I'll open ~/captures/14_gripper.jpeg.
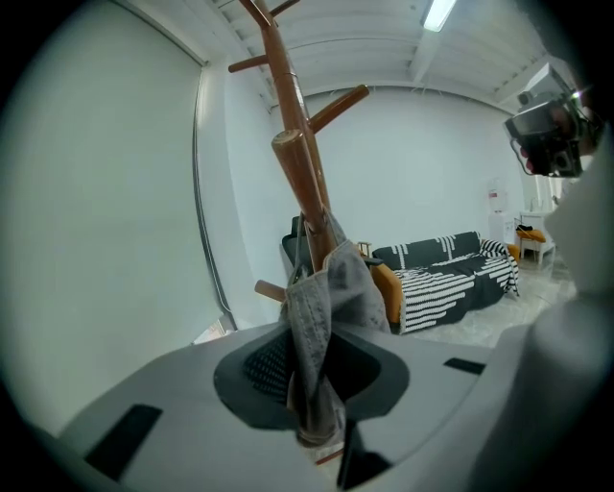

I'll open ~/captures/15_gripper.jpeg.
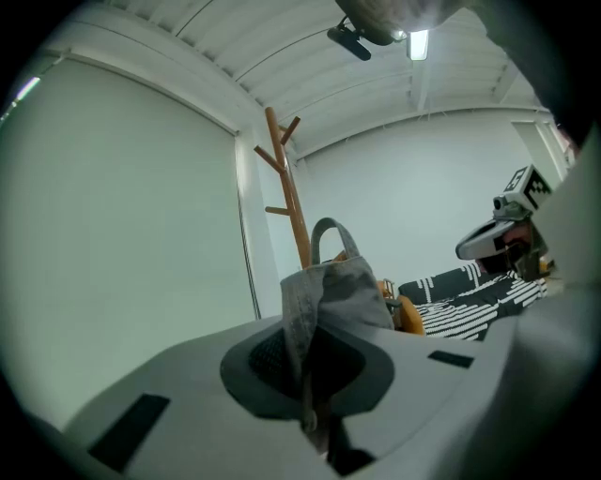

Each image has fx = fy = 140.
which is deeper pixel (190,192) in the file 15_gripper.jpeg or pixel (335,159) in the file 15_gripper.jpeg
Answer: Checking pixel (190,192) in the file 15_gripper.jpeg against pixel (335,159) in the file 15_gripper.jpeg, the farther from the camera turns out to be pixel (335,159) in the file 15_gripper.jpeg.
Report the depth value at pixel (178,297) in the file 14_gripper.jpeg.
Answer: The picture puts pixel (178,297) in the file 14_gripper.jpeg at a depth of 548 mm.
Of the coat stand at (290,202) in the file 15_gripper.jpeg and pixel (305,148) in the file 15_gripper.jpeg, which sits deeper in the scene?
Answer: Of the coat stand at (290,202) in the file 15_gripper.jpeg and pixel (305,148) in the file 15_gripper.jpeg, the one farther from the camera is pixel (305,148) in the file 15_gripper.jpeg.
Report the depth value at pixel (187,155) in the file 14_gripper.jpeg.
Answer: The distance between the lens and pixel (187,155) in the file 14_gripper.jpeg is 655 mm.
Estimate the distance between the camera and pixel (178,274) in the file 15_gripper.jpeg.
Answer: The estimated depth of pixel (178,274) in the file 15_gripper.jpeg from the camera is 619 mm.
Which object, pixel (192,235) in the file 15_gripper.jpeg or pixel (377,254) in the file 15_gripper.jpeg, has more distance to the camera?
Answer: Between pixel (377,254) in the file 15_gripper.jpeg and pixel (192,235) in the file 15_gripper.jpeg, the one that lies farther from the camera is pixel (377,254) in the file 15_gripper.jpeg.
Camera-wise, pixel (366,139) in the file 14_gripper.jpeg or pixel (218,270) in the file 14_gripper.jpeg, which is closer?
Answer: Of pixel (218,270) in the file 14_gripper.jpeg and pixel (366,139) in the file 14_gripper.jpeg, the one nearer the lens is pixel (218,270) in the file 14_gripper.jpeg.
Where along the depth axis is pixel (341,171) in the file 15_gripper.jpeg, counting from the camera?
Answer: Relative to the camera, pixel (341,171) in the file 15_gripper.jpeg sits at a depth of 2025 mm.
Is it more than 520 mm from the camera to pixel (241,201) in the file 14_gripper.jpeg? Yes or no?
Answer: yes
